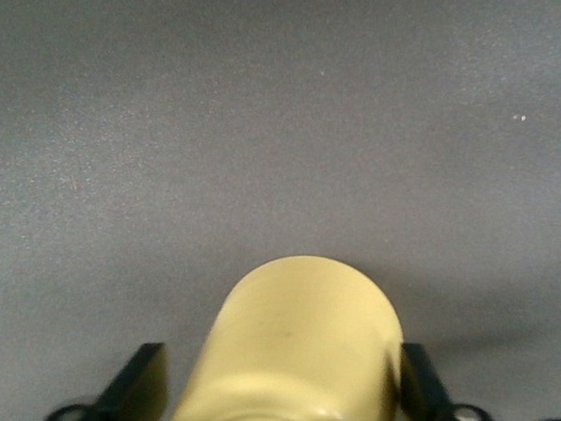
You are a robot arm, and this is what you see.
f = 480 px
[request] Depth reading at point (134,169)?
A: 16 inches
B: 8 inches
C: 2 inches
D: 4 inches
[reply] B
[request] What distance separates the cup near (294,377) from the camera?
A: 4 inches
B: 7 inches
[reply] A
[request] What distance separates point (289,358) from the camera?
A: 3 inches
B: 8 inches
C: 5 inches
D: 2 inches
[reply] C
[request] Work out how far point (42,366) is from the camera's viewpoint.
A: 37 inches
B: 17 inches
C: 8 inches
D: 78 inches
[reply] C
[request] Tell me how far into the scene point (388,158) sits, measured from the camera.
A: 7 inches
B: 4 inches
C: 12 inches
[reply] A
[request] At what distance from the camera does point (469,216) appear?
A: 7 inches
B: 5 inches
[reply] A
